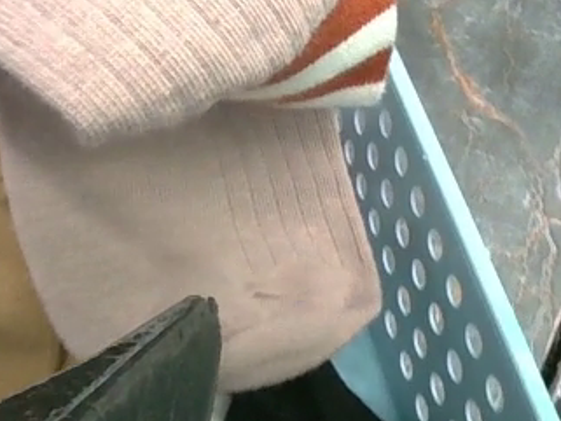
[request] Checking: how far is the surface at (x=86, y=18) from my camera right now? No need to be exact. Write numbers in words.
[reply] One hundred seventeen millimetres
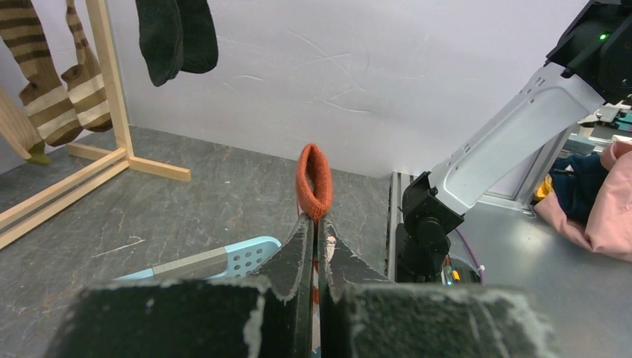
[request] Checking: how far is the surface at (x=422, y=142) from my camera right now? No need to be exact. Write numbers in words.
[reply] Seven hundred thirty millimetres
